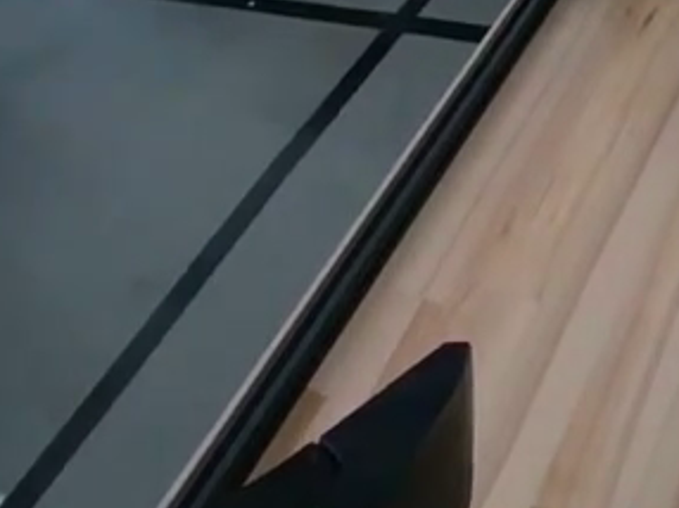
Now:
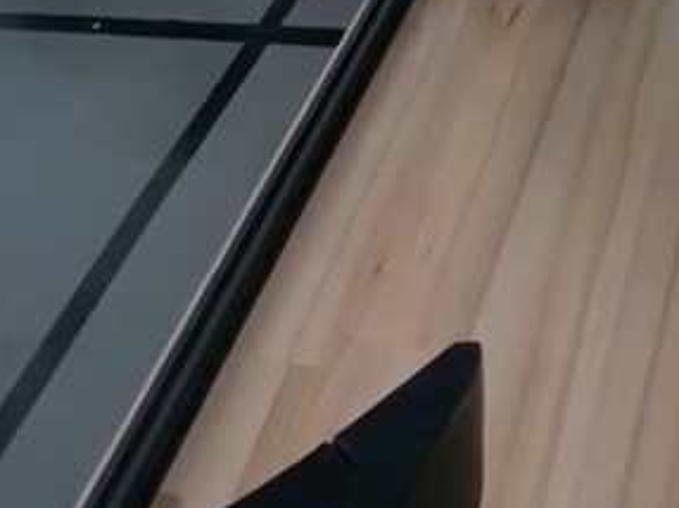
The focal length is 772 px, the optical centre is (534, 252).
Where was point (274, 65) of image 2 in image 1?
[405, 53]
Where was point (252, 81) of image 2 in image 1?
[384, 67]
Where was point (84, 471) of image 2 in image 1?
[199, 404]
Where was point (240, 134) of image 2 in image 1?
[369, 114]
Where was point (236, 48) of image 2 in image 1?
[373, 34]
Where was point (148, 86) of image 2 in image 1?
[291, 63]
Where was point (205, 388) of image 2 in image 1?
[350, 310]
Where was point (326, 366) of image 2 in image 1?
[453, 304]
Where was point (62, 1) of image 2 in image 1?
out of view
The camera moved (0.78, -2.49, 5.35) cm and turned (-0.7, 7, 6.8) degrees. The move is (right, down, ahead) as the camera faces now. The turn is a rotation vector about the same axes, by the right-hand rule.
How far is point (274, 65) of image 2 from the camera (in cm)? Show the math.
In image 1: (405, 53)
Lens distortion: small
Corrected for the turn = (405, 53) rotated by (0.7, -7, -6.8) degrees = (281, 60)
Shift in x = 281 - 274 = 7 px, too small to triangulate
Depth by eye ≈ 193.3 cm
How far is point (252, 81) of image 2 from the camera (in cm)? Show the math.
In image 1: (384, 67)
Lens distortion: small
Corrected for the turn = (384, 67) rotated by (0.7, -7, -6.8) degrees = (260, 76)
Shift in x = 260 - 252 = 8 px, too small to triangulate
Depth by eye ≈ 190.9 cm
